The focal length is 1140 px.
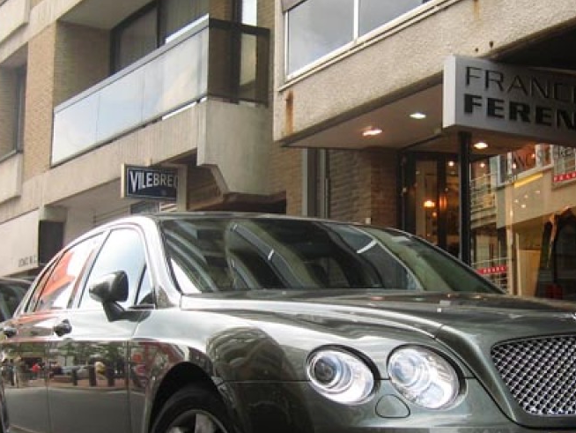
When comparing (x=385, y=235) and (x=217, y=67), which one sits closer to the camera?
(x=385, y=235)

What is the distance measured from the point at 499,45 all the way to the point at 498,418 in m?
5.99

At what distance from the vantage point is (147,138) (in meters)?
16.5

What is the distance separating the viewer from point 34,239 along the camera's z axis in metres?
20.8

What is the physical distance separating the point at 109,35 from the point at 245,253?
16639mm

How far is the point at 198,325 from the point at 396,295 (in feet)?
2.75

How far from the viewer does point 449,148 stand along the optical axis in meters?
13.1

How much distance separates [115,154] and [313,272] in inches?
490

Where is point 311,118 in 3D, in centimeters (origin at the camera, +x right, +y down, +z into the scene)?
(25, -105, 1220)

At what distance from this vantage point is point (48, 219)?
20618mm

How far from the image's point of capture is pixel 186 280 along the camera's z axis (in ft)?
16.8

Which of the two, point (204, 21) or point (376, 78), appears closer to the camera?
point (376, 78)

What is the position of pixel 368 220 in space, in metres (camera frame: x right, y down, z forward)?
(0.94, 0.04, 13.16)

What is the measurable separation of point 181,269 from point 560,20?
4548 millimetres

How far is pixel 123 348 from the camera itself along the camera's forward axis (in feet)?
16.7

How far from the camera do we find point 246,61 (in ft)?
50.8

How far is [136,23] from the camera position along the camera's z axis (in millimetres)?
20383

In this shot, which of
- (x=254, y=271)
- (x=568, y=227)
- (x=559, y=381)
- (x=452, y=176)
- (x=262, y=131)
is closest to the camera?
(x=559, y=381)

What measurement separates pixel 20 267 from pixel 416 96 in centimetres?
1288

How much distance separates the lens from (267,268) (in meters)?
5.24

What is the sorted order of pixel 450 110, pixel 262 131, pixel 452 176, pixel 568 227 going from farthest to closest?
pixel 262 131, pixel 452 176, pixel 568 227, pixel 450 110

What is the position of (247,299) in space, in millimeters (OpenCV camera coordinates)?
(-167, 341, 4687)

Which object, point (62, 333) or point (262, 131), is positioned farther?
point (262, 131)
